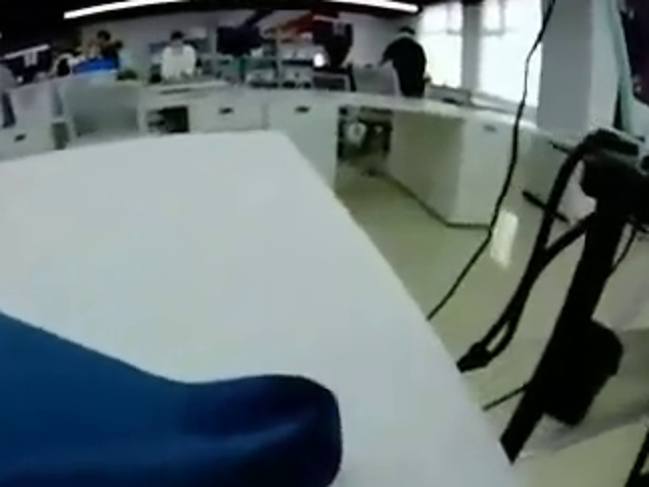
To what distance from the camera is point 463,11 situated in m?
4.774

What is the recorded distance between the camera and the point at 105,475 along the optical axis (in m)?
0.144

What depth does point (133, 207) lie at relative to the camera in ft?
1.381

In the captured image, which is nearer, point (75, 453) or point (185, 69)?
point (75, 453)

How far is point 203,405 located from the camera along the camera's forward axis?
18.6cm

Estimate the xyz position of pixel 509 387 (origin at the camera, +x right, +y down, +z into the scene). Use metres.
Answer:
(0.717, 0.490, 1.429)

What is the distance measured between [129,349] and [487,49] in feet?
17.689

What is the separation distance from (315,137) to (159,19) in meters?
4.174

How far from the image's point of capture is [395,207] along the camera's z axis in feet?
9.466

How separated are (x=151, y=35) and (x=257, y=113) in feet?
13.033

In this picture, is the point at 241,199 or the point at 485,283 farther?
the point at 485,283

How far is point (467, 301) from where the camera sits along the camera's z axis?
1.920 metres

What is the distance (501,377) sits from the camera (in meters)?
1.474

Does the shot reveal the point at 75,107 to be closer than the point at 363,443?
No

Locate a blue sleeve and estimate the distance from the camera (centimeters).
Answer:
[91,421], 17.0 centimeters

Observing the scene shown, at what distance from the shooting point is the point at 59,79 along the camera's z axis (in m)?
1.884

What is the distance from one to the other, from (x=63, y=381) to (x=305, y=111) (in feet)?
7.219

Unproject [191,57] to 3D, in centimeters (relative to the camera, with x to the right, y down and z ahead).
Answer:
(-158.7, -253.4, 508.6)
